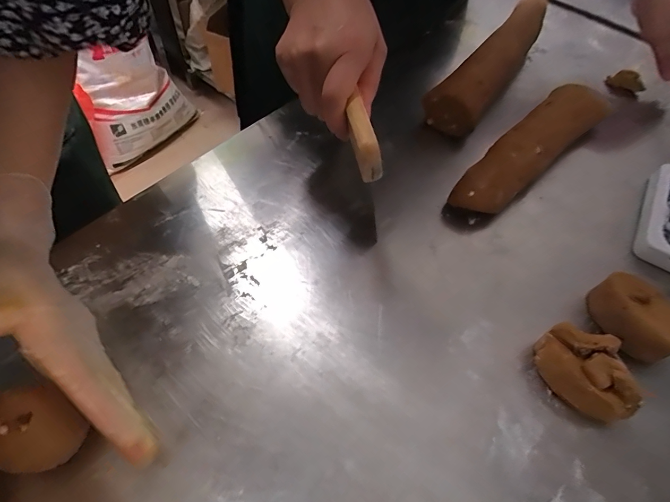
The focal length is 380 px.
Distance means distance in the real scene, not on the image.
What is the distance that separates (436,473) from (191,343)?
0.633ft

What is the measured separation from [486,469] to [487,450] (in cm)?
1.2

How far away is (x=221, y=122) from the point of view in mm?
1568

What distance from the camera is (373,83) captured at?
31.7 cm

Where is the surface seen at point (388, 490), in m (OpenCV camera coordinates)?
(0.034, 0.152, 0.243)

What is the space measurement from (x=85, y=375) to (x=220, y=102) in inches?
62.47

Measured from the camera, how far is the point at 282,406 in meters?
0.267

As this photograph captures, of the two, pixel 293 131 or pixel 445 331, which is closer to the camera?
pixel 445 331

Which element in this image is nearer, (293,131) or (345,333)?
(345,333)

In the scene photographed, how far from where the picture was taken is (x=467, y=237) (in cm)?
37.7

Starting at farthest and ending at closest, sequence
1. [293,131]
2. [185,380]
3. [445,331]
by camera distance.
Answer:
[293,131]
[445,331]
[185,380]

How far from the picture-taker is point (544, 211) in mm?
399

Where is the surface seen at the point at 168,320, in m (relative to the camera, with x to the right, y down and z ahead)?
(-0.129, 0.054, 0.296)

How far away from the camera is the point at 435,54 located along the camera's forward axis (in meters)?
0.517

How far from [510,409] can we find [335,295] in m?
0.153

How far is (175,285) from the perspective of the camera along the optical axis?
31.2cm

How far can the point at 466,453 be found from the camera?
0.843 ft

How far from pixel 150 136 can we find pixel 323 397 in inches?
55.62

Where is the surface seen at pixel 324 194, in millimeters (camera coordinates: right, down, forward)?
(-10, -56, 381)

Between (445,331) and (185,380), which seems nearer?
(185,380)

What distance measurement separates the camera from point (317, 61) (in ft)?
0.911

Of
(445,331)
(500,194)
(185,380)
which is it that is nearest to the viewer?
(185,380)

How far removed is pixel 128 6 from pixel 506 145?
1.107 feet
